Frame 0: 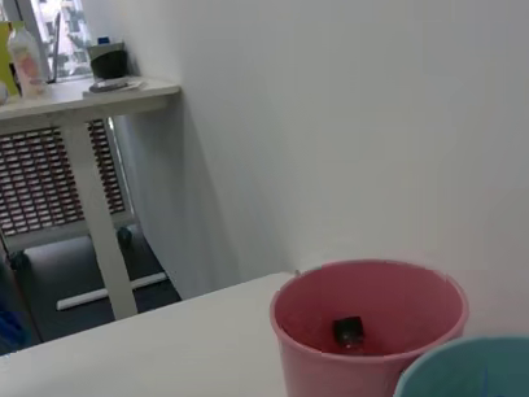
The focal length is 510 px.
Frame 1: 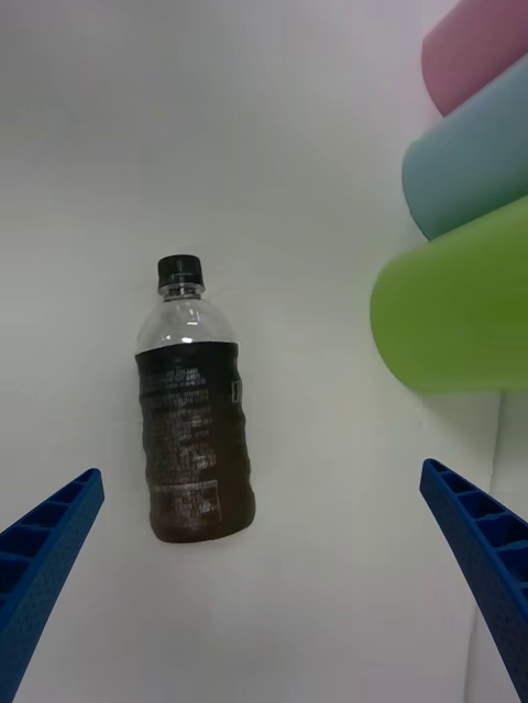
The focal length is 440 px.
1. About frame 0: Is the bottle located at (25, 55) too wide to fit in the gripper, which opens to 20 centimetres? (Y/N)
N
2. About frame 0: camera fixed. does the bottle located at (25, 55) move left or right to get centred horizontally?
Right
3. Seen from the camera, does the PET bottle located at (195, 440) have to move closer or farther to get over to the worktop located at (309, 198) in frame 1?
Farther
